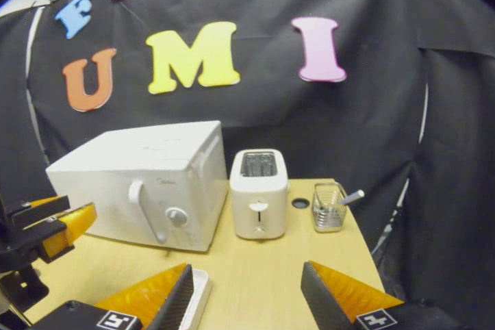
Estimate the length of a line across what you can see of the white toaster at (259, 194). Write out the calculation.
True size ≈ 12.1 cm
Opposite edges: (230, 194), (287, 194)
Apparent size = 287 - 230 = 57 px
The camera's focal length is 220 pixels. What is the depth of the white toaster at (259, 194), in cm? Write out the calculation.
Depth = focal length * true size / apparent size = 220 * 12.1 / 57 = 46.7 cm
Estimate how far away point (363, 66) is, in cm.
59.6
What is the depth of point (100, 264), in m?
0.451
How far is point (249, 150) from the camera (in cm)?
64.7
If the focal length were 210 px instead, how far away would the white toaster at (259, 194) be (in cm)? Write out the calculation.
Depth = focal length * true size / apparent size = 210 * 12.1 / 57 = 44.6 cm
